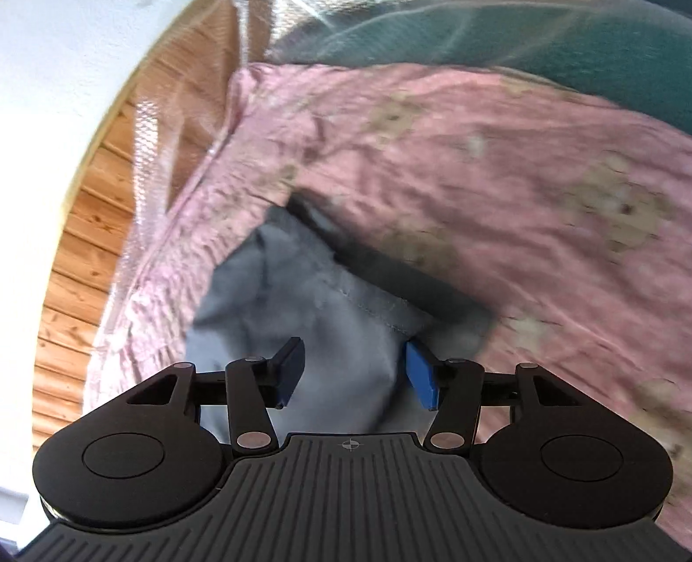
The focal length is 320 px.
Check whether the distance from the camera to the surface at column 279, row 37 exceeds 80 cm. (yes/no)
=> no
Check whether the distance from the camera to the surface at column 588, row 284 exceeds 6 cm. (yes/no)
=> yes
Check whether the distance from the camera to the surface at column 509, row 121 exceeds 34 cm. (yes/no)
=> no
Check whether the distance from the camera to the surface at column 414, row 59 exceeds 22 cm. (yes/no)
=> yes
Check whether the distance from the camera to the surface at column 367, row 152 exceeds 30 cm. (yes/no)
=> no
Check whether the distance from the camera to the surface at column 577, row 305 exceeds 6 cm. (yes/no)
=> yes
